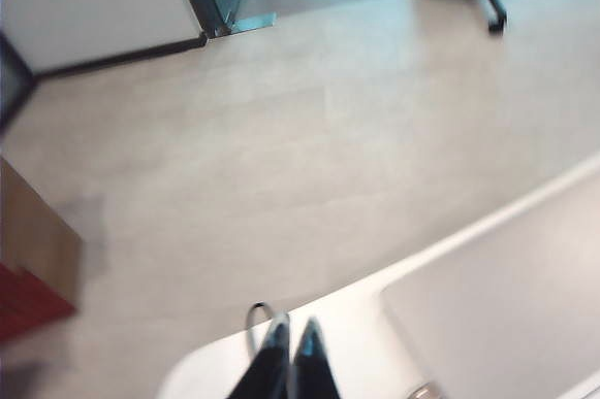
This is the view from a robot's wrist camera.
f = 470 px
Input: Estimate the left/right move needed to align the gripper with the laptop.
Output: 6.3 inches right
Input: By how much should the gripper move forward to bring its tips level with the laptop?
Output: 7.3 inches
